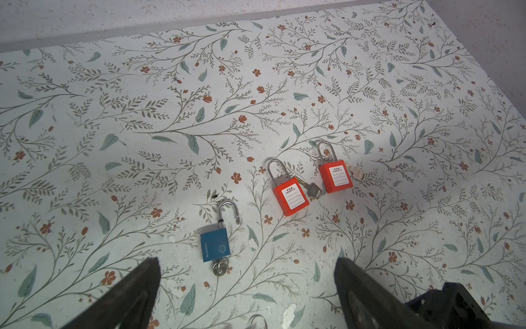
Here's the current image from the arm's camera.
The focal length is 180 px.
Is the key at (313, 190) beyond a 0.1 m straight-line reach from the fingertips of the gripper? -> yep
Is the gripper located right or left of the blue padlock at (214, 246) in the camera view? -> right
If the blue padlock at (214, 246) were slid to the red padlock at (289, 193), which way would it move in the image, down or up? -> up
